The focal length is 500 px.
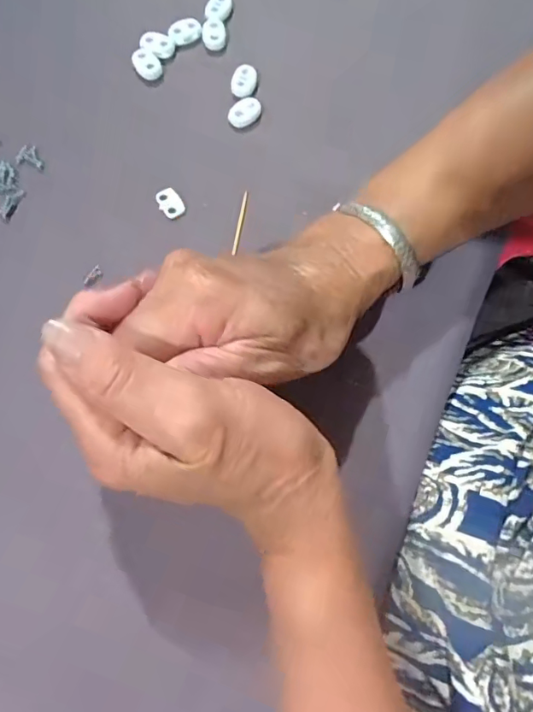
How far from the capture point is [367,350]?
0.901 ft

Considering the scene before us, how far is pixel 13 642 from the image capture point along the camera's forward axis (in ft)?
1.77

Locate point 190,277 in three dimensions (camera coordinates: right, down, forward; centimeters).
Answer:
(-2.9, -2.9, 18.9)

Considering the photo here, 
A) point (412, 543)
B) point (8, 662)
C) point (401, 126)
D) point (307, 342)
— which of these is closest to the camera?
point (307, 342)

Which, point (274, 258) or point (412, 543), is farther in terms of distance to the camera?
point (412, 543)

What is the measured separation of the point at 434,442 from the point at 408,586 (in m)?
0.08

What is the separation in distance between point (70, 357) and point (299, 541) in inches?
4.08

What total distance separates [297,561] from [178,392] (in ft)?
0.25

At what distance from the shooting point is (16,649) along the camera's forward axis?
53.4 centimetres

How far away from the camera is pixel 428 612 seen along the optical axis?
0.25m

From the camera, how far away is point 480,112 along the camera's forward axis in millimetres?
257

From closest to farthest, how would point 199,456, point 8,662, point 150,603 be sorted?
1. point 199,456
2. point 150,603
3. point 8,662

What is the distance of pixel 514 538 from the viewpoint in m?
0.22

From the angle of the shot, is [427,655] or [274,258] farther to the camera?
[427,655]

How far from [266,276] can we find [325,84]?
3.356 ft

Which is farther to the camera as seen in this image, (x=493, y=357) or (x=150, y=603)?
(x=493, y=357)

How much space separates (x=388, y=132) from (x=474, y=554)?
3.710 feet

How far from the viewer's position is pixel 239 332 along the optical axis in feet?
0.62

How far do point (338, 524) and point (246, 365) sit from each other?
0.07 meters

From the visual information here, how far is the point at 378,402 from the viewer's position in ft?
0.89

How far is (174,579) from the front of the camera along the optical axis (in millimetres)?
237

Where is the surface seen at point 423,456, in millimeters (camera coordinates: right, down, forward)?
(86, 55, 276)

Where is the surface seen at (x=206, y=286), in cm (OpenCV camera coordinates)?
(-2.2, -2.6, 18.7)
